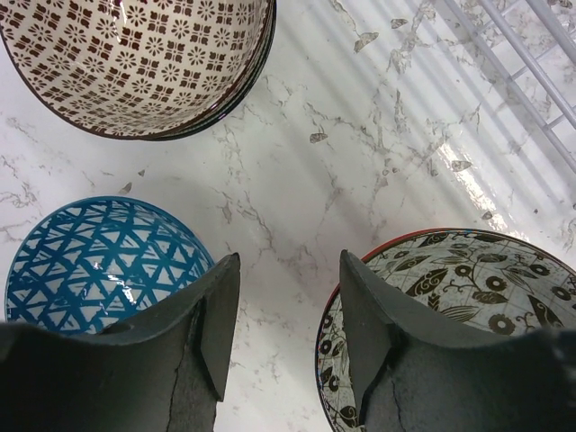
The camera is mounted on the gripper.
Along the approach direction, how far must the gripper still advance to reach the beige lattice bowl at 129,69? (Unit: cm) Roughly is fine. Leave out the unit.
10
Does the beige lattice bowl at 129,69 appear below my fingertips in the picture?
no
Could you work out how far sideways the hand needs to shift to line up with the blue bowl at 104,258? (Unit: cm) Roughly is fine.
11 to the left
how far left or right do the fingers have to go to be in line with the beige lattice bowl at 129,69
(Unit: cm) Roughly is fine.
9 to the left
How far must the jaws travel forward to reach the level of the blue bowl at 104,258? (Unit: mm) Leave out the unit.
35
